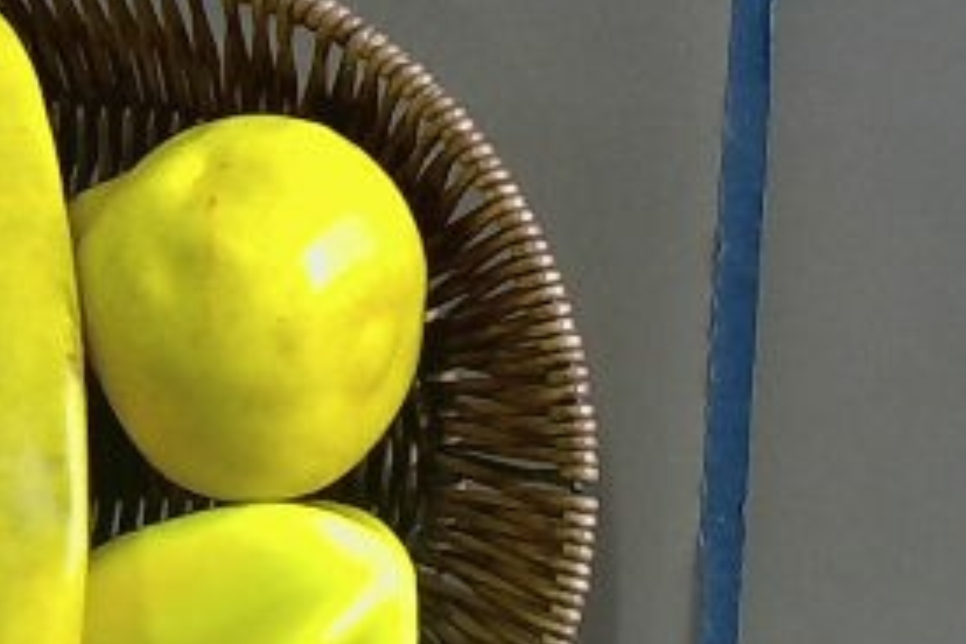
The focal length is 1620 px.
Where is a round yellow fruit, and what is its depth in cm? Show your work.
Position in the image: (253, 267)
Edges: (241, 116), (268, 497)
Size in the image = √((268 - 241)² + (497 - 116)²) = 382 px
Physical size ≈ 7.5 cm
Distance = focal length · physical size / size in the image = 1620 · 7.5 / 382 = 31.8 cm
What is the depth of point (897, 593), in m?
0.367
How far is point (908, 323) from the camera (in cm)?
36.6
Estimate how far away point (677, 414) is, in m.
0.370
